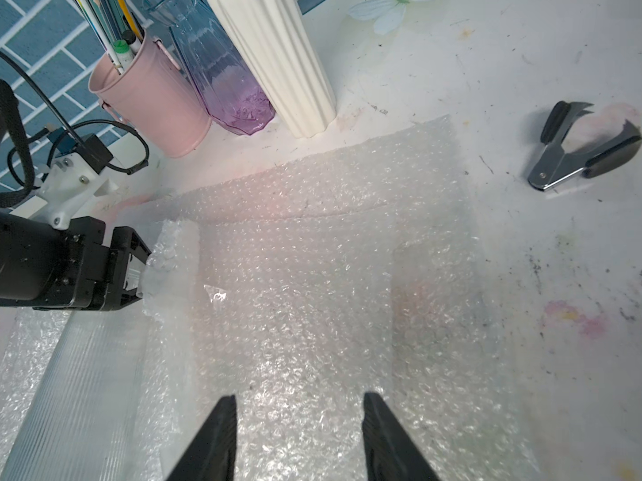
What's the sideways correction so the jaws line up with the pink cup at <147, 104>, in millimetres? 173 left
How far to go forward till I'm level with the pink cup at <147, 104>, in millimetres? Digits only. 316
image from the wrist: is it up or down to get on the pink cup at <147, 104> up
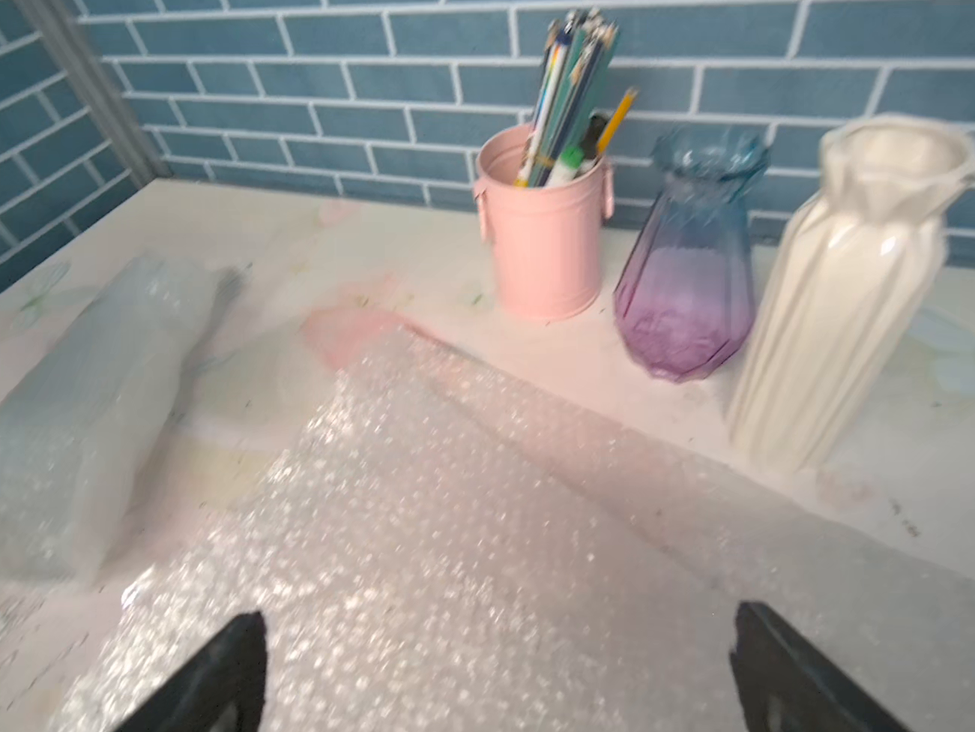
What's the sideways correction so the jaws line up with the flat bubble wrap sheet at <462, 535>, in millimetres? 16 left
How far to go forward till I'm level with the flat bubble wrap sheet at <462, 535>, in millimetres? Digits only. 164
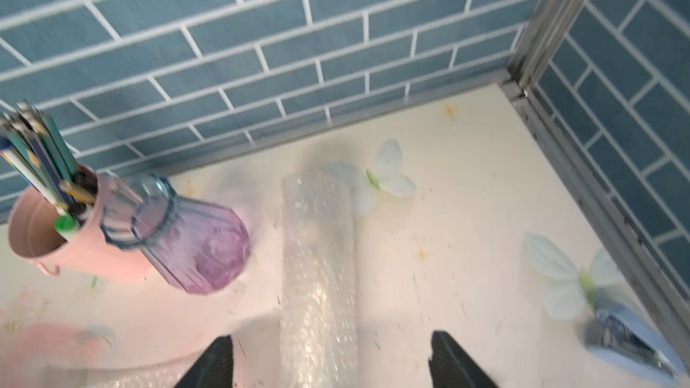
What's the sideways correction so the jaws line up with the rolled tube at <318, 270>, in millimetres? 6 left
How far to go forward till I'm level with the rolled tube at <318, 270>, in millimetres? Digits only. 143
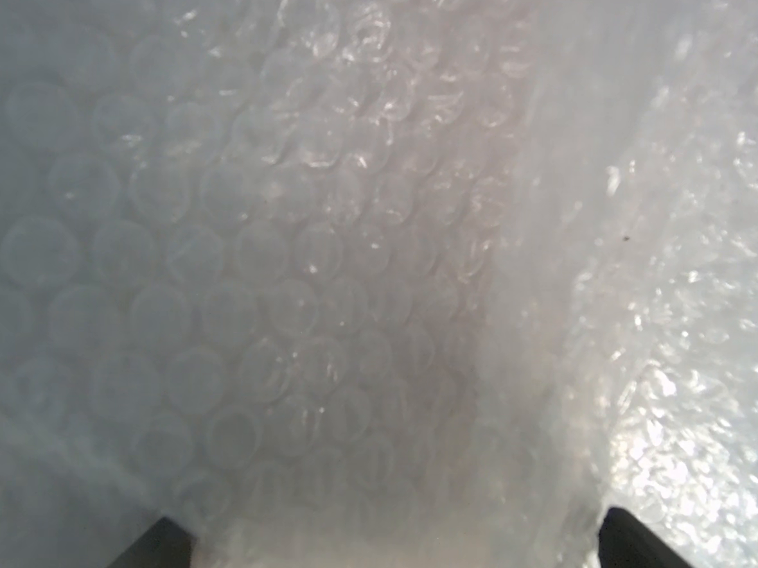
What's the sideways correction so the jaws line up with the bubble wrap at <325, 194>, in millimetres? 14 left
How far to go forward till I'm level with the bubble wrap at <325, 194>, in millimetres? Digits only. 20
